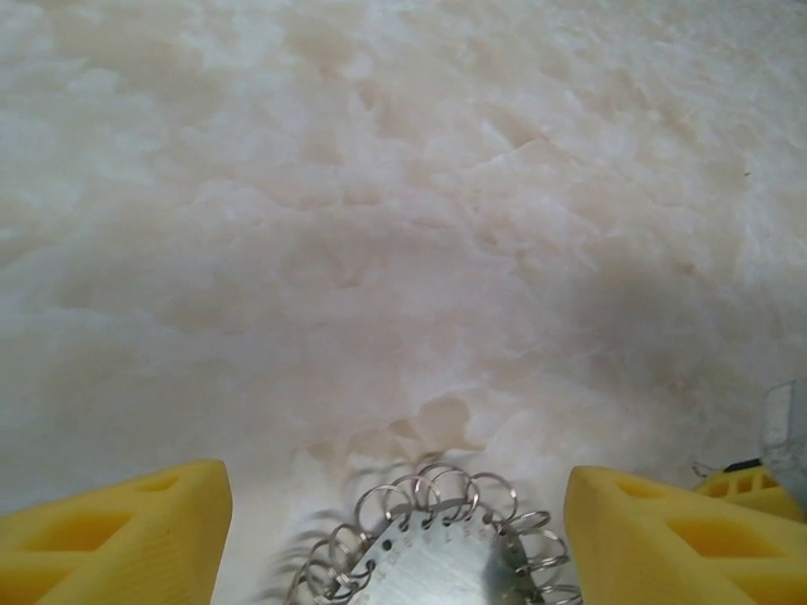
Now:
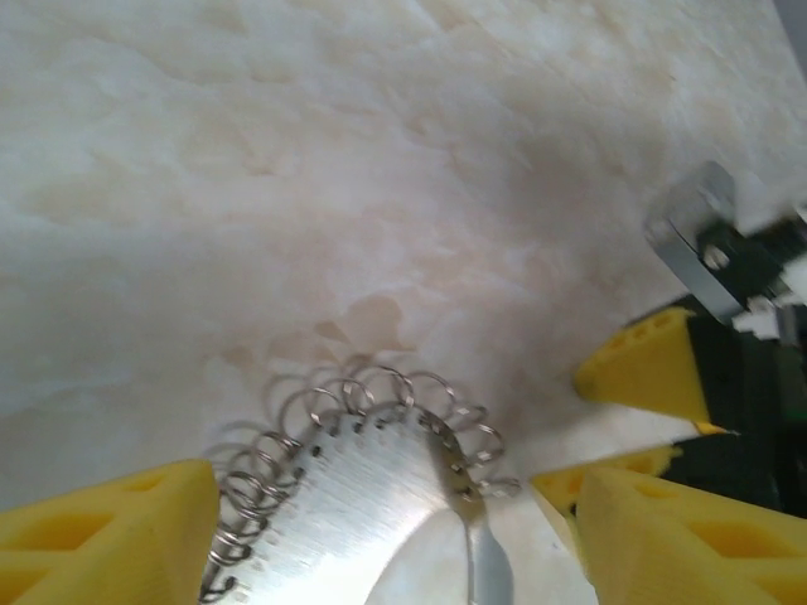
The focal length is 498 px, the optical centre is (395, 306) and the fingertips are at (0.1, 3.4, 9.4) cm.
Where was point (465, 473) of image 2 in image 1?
[528, 576]
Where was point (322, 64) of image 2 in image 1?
[405, 185]
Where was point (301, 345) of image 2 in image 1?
[378, 442]
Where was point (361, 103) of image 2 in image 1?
[438, 219]
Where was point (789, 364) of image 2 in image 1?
out of view
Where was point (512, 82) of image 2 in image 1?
[580, 191]
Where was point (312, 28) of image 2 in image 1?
[397, 154]
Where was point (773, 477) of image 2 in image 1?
out of view
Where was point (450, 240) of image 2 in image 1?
[518, 342]
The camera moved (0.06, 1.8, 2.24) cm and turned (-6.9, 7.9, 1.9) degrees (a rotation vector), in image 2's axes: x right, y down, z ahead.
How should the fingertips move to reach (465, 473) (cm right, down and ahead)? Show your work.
In image 1: (528, 576)
Lens distortion: small, but there's too little parallax to triangulate reliably
Depth ≈ 20.8 cm
Right of the camera = (x − centre x) × depth / focal length = (465 − 395) × 20.8 / 498 = 2.9 cm
Down from the camera = (y − centre y) × depth / focal length = (473 − 306) × 20.8 / 498 = 7.0 cm
Offset = (right, down, depth) − fingertips = (2.9, 7.0, 20.8) − (0.1, 3.4, 9.4) = (2.8, 3.6, 11.4) cm
Is that point where the fingertips would close? no
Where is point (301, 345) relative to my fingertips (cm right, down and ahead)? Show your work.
In image 1: (378, 442)
Lens distortion: small
Without the rotation = (378, 442) rotated by (6.9, -7.9, -1.9) degrees = (313, 382)
Disparity in y = 382 − 345 = 37 px
Pixels from centre = 382 − 306 = 76 px
Depth = (focal length × move down − pixels from centre × move ahead) / disparity = (498 × 1.8 − 76 × 2.24) / 37 = (896.4 − 170.24) / 37 = 726.16 / 37 = 19.6 cm
Right of the camera = (x − centre x) × depth / focal length = (301 − 395) × 19.6 / 498 = -3.7 cm
Down from the camera = (y − centre y) × depth / focal length = (345 − 306) × 19.6 / 498 = 1.5 cm
Offset = (right, down, depth) − fingertips = (-3.7, 1.5, 19.6) − (0.1, 3.4, 9.4) = (-3.8, -1.9, 10.2) cm
Is that point where the fingertips would close? no
